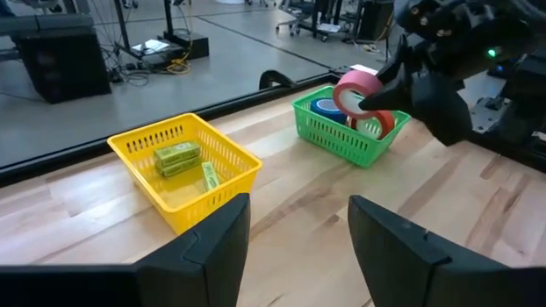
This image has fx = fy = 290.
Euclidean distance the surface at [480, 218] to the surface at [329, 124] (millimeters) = 219
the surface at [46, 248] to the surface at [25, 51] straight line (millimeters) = 2722
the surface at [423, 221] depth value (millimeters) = 325
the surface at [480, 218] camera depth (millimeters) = 337
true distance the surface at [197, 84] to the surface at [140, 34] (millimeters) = 1523
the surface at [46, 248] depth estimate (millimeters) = 263
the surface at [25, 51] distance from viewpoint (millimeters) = 2195
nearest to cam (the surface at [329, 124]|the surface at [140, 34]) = surface at [329, 124]
